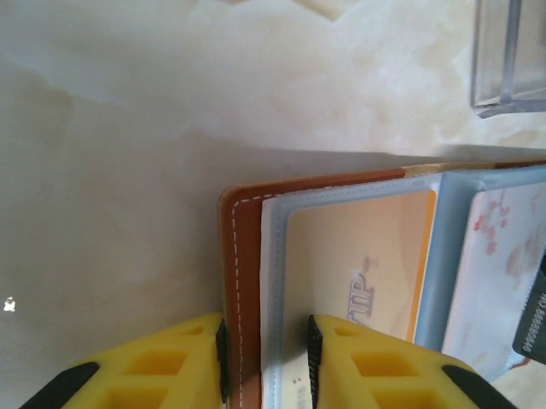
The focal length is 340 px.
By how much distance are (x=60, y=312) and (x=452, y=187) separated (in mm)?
117

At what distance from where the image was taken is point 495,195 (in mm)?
108

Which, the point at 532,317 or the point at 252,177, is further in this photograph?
the point at 532,317

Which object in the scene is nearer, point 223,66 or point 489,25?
point 223,66

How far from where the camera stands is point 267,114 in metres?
0.084

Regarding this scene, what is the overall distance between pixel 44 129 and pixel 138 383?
0.052 metres

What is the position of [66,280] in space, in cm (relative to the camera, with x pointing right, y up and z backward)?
(-4.6, -1.7, -7.7)

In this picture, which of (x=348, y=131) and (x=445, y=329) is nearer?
(x=348, y=131)

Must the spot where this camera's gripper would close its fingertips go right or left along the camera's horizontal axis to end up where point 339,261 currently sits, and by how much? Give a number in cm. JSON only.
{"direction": "right", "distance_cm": 2.0}

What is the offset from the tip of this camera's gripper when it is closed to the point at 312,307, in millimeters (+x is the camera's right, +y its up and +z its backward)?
(12, 6, -2)

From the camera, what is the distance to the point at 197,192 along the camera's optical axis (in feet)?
0.272

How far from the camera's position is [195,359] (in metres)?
0.065

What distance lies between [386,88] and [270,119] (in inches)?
1.47

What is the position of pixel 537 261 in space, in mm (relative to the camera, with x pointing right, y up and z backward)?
(109, -22, -135)

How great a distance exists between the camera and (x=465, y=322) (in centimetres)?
12.0

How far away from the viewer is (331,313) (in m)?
0.100

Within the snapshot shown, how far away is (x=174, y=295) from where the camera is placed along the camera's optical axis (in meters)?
0.088

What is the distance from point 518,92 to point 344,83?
0.241 ft

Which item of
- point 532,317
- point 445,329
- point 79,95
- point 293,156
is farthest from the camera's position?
point 532,317

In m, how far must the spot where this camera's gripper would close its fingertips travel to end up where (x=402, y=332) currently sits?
0.053

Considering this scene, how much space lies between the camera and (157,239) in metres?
0.082

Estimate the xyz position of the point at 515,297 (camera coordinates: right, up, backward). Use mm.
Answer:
(101, -37, -135)

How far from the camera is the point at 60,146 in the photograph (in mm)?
69

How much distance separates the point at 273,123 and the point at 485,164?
8.4 centimetres

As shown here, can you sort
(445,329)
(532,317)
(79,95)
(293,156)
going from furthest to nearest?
(532,317) → (445,329) → (293,156) → (79,95)

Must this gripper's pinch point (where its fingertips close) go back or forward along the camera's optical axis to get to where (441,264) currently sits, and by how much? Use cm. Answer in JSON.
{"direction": "forward", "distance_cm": 2.0}

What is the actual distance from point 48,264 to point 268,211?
0.168ft
